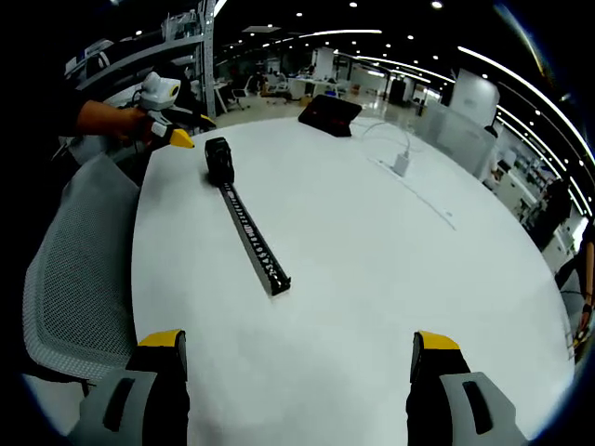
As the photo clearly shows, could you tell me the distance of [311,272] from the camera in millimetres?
245

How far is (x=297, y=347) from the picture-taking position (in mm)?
183

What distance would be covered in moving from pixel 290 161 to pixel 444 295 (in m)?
0.407

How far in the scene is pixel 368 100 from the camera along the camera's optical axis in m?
3.923

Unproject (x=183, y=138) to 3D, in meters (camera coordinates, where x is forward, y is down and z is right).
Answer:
(0.251, -0.159, -0.189)

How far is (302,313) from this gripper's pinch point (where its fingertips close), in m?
0.087

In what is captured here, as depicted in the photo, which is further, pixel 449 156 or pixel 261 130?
pixel 449 156

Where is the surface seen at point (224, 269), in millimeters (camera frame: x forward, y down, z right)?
(236, 42, -96)

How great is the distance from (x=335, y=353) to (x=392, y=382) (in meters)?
0.080

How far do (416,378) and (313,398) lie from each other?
0.133 metres

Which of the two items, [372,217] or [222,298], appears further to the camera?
[372,217]

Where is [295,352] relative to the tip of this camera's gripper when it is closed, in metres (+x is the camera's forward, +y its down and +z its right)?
(0.054, 0.059, -0.009)

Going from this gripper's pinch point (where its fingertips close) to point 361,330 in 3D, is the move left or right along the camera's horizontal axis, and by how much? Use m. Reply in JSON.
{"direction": "right", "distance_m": 0.066}

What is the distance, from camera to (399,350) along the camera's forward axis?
18.1 cm

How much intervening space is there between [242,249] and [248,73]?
15.666 feet

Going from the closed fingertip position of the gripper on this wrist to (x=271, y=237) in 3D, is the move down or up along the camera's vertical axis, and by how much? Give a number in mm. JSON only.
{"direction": "up", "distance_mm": 61}

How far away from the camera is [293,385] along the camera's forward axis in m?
0.156

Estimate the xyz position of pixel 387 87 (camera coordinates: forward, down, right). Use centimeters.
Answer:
(394.8, -419.5, 246.5)

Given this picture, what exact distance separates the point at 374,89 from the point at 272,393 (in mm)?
6135

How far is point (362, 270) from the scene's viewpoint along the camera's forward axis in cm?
25.2

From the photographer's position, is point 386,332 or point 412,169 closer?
point 386,332

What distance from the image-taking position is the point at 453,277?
0.822 ft

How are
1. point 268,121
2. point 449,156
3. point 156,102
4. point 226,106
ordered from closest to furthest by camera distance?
point 156,102, point 268,121, point 449,156, point 226,106

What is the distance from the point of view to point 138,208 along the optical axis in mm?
304

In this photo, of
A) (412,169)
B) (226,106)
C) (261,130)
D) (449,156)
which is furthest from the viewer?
(226,106)

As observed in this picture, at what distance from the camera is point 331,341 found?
18.9cm

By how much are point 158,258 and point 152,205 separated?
0.487 feet
